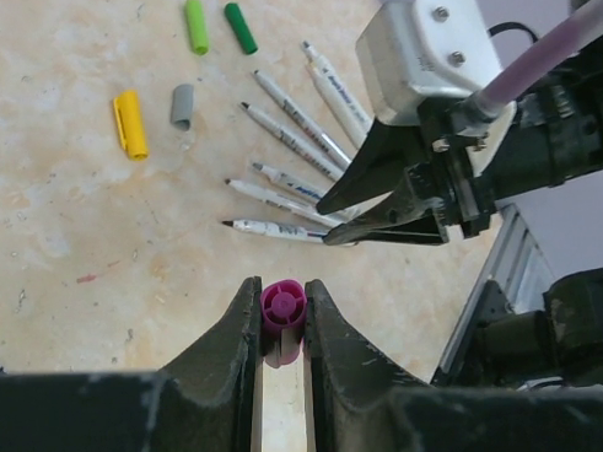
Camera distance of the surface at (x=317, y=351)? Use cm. approx. 9.1 cm
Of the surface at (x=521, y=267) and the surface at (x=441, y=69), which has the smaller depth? the surface at (x=441, y=69)
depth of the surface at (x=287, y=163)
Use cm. approx. 37.8 cm
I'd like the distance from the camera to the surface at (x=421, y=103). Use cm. approx. 17.3 cm
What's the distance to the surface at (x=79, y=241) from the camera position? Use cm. approx. 23.6 cm
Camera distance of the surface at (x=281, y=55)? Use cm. approx. 42.9 cm
